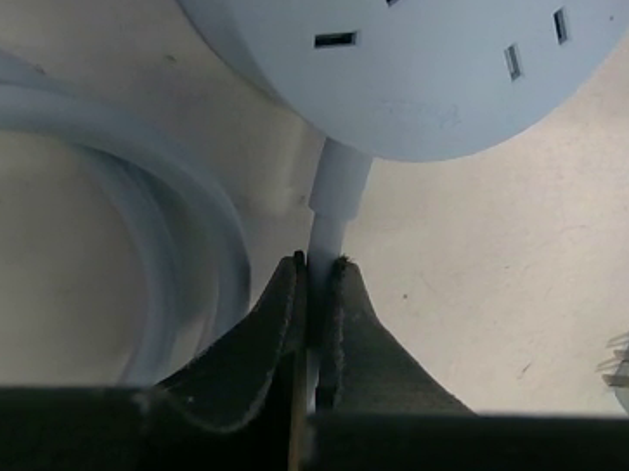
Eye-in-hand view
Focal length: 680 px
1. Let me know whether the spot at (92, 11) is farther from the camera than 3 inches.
yes
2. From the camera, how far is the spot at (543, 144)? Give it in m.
The spot at (543, 144) sits about 0.186 meters away.
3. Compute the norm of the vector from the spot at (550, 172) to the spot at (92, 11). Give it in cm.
Estimated: 13.5 centimeters.
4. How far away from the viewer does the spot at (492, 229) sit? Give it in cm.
19.5 centimeters or so.
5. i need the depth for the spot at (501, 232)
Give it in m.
It's 0.198 meters away.
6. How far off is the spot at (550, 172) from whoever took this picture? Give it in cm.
It's about 19.5 centimeters away.
